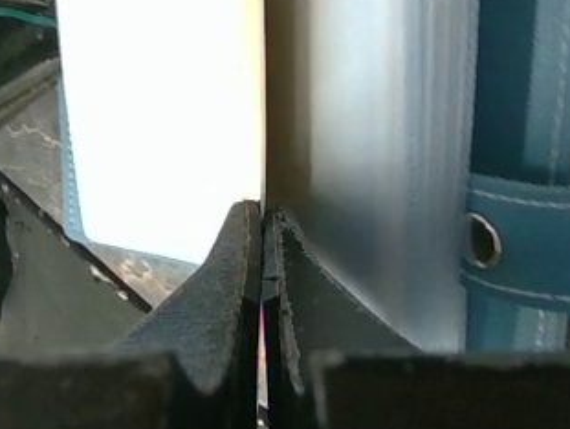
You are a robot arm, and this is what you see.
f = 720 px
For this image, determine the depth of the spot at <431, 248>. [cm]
Roughly 12.8 centimeters.

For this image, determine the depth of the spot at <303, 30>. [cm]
Roughly 12.9 centimeters.

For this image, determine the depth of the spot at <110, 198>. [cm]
Roughly 18.5 centimeters.

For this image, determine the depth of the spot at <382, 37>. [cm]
Roughly 11.8 centimeters.

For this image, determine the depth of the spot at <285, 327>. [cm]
Roughly 8.7 centimeters.

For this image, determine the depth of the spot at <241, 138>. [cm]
Roughly 14.7 centimeters.

